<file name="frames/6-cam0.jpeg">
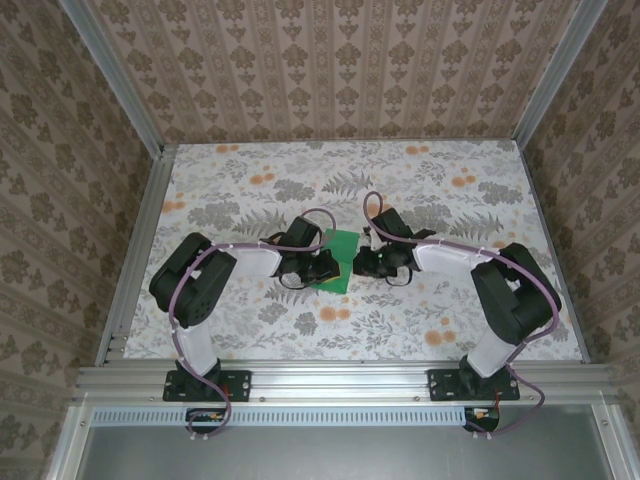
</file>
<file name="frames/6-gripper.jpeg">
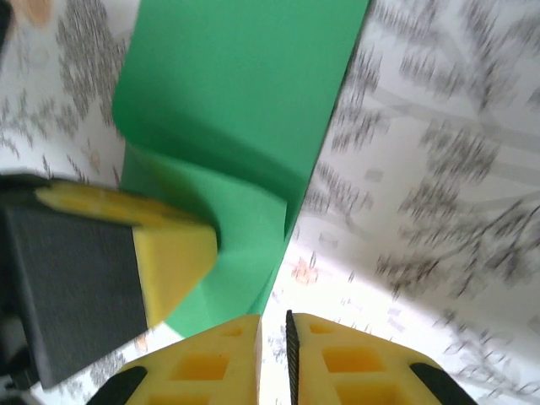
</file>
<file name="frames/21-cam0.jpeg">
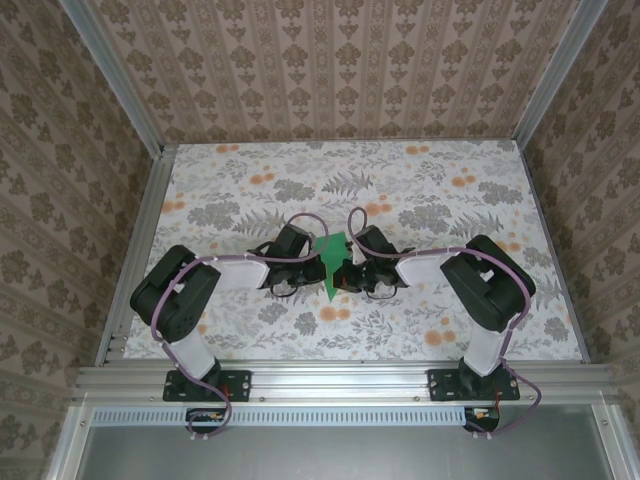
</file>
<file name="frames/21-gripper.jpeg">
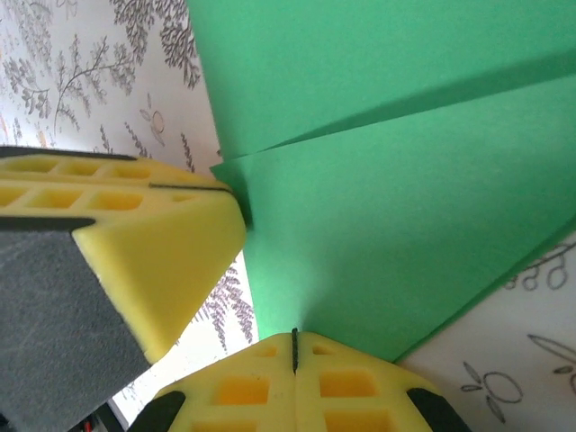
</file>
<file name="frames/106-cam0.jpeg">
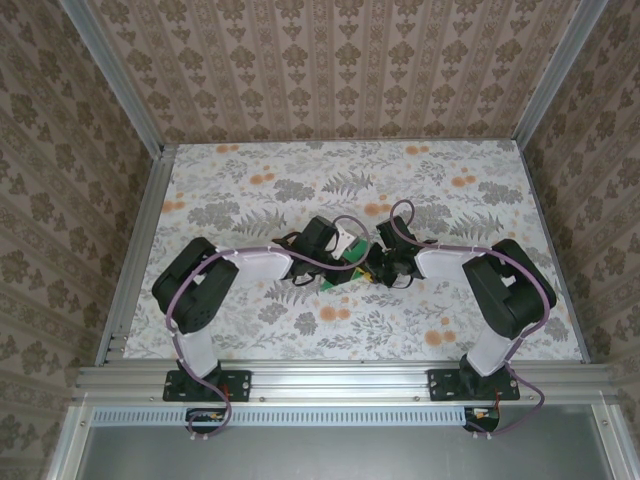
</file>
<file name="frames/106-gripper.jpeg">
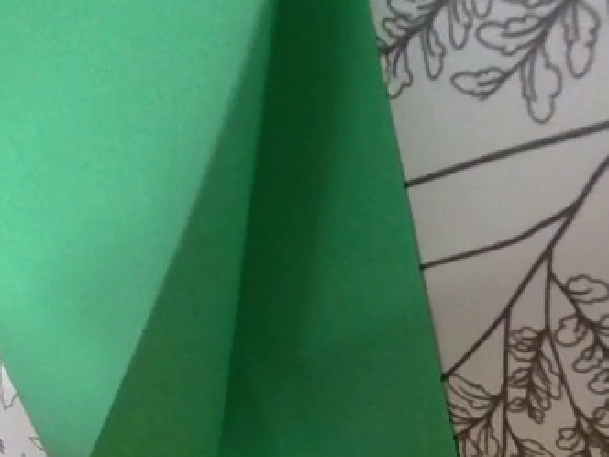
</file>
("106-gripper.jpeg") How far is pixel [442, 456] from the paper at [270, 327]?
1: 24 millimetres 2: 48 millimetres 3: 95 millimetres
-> 1
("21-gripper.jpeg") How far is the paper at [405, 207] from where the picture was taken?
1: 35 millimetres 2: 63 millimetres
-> 2
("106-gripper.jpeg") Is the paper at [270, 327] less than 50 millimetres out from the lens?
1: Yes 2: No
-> 2
